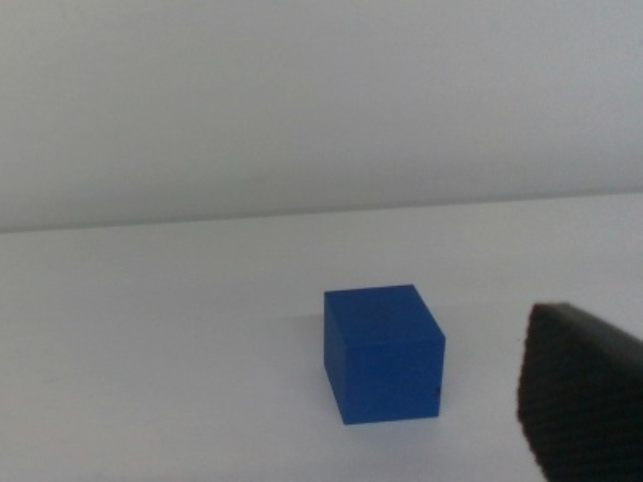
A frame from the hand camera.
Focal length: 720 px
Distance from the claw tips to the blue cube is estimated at 0.25 m.
